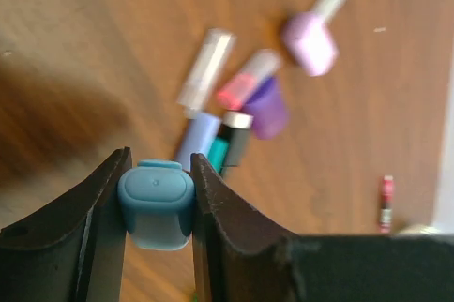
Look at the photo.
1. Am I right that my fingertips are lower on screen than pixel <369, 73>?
yes
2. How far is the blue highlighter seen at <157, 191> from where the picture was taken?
approx. 4.2 in
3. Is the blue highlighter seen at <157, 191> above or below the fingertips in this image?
below
